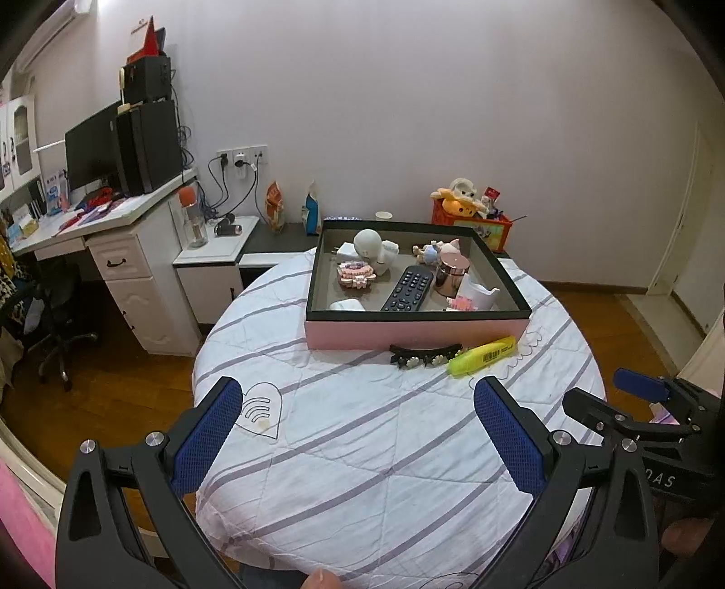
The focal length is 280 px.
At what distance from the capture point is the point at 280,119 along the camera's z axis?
994 millimetres

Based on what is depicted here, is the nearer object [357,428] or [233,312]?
[357,428]

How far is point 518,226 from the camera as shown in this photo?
135.5 cm

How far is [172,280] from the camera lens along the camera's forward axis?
97.8 centimetres

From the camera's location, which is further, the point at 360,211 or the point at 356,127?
the point at 360,211

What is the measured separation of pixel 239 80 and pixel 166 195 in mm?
581

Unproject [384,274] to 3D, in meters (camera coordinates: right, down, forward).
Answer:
(0.045, -0.039, 0.446)

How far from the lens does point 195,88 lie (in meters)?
0.828

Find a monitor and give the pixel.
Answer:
[91,150]

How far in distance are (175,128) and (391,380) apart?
130.6cm

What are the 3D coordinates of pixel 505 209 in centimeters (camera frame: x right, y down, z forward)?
(79.6, -47.7, 128.7)

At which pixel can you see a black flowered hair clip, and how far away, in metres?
(424, 356), 0.316 metres

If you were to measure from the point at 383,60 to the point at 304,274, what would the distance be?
1.041 metres

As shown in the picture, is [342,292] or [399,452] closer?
[399,452]

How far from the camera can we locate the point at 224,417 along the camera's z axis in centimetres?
9.0

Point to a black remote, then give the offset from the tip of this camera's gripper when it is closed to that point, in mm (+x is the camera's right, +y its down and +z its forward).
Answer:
(408,288), offset (75, -49, 260)

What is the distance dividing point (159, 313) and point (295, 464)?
1055 millimetres

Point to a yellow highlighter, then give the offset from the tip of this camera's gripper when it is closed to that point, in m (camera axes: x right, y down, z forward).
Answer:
(483,356), offset (0.153, 0.035, 0.175)

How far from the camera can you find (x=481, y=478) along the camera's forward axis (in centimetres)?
20.4

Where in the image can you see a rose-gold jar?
(450,272)

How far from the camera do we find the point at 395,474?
21.5cm

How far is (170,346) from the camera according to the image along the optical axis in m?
1.085
